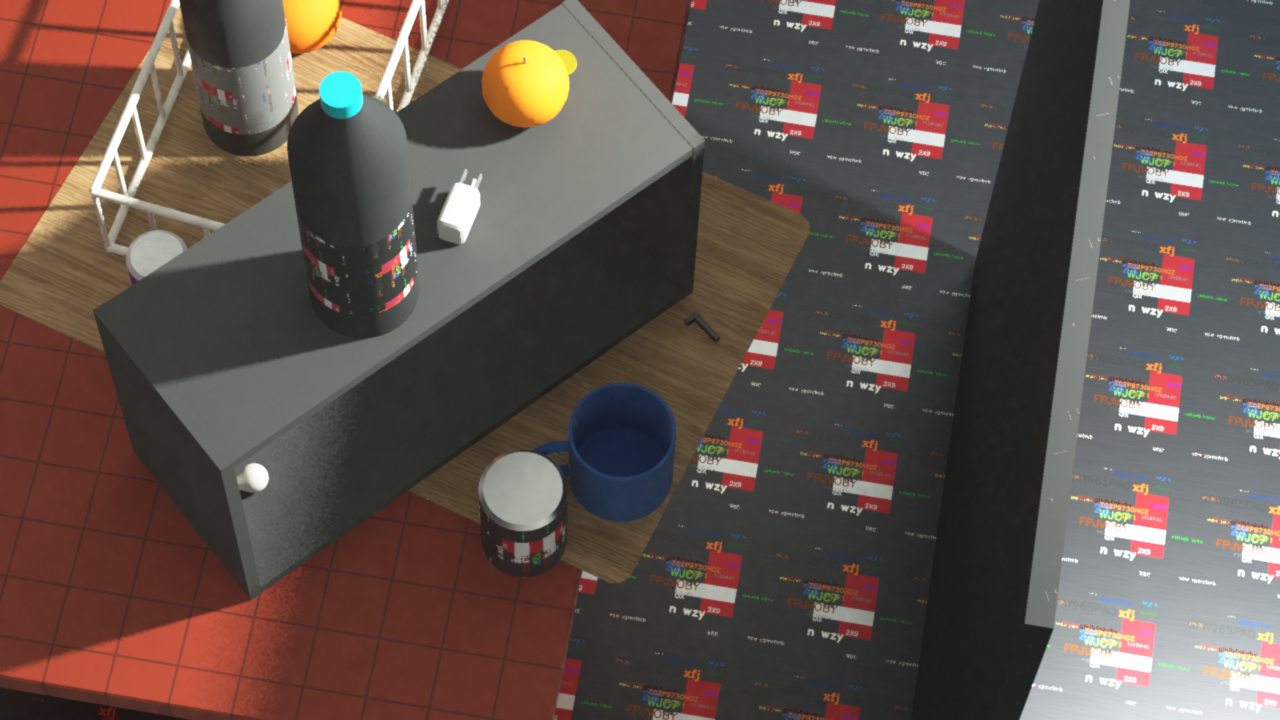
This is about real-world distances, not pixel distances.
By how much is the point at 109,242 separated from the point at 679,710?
106.0 cm

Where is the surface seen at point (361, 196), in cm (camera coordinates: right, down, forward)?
(-20.3, -11.9, 236.4)

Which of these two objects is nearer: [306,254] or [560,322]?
[306,254]

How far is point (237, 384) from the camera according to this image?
255.0 centimetres

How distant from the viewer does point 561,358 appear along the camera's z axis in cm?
285.5

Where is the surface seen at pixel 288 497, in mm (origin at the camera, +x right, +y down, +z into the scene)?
(-302, 118, 2791)

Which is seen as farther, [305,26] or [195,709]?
[305,26]

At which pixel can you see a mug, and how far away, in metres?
(619, 451), 2.825 metres

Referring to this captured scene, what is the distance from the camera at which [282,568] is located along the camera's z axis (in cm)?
276.2

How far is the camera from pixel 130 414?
271.8 cm

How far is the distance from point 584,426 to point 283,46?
425 mm

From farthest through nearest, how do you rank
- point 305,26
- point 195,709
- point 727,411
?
1. point 727,411
2. point 305,26
3. point 195,709

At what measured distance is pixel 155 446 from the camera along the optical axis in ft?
8.882

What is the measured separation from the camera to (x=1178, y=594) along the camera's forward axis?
3745 millimetres

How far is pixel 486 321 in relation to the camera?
9.413 feet

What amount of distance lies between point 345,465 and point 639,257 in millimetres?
327

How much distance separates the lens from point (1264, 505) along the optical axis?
3.797 meters

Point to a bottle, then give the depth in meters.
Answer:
[354,209], 2.379 meters

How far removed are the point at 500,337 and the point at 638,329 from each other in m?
0.123
